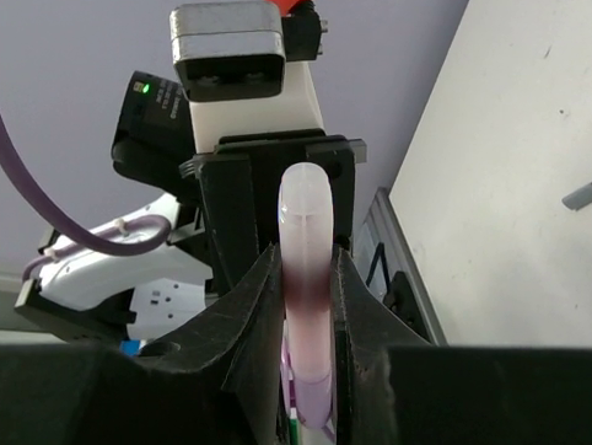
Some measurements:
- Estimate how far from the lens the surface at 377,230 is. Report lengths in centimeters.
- 79.4 centimeters
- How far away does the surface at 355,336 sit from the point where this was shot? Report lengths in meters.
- 0.082 meters
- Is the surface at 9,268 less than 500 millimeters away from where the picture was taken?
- No
